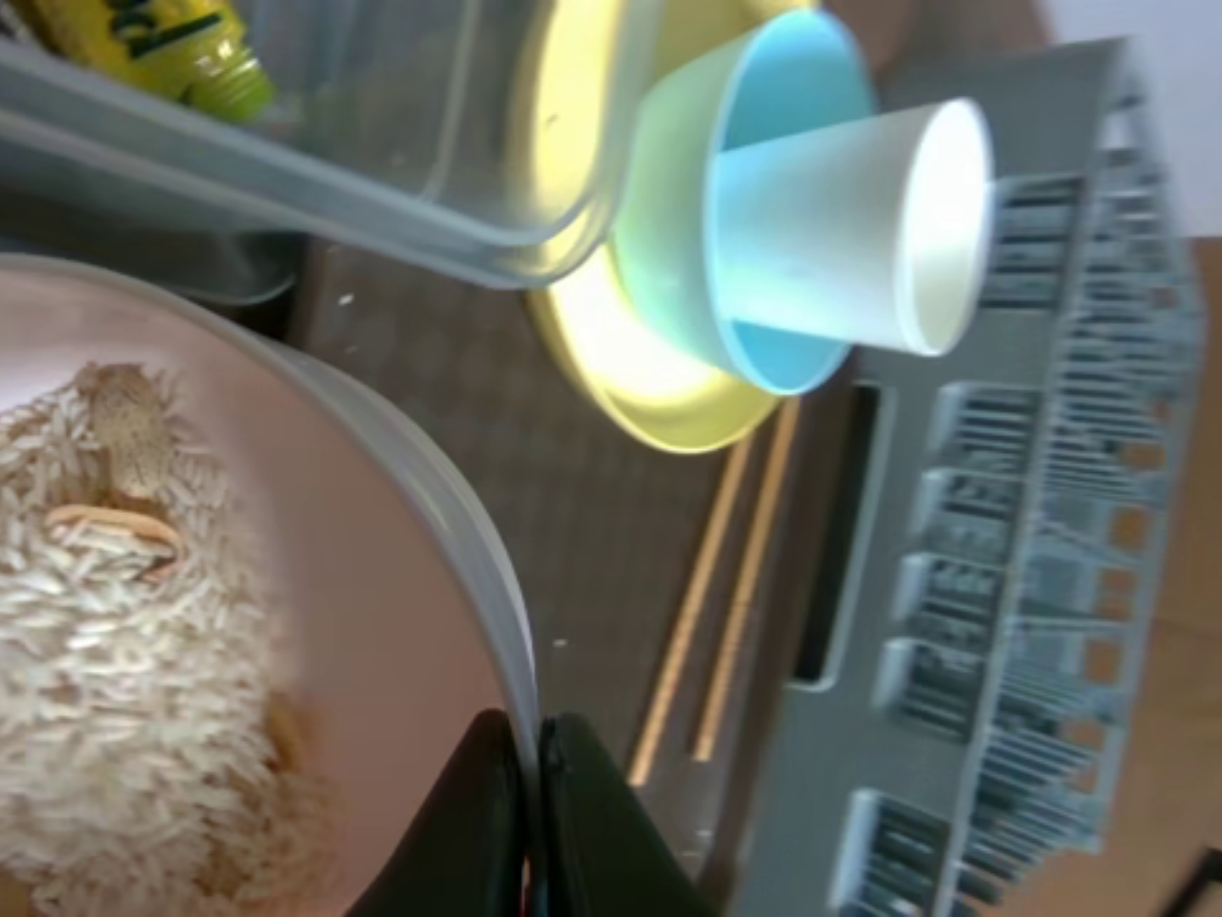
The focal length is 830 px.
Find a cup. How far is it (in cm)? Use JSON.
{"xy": [851, 202], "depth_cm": 23.4}
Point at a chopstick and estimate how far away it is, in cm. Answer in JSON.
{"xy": [744, 597], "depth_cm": 37.5}
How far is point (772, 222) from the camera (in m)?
0.253
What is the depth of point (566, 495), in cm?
28.0
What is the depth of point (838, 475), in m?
0.400
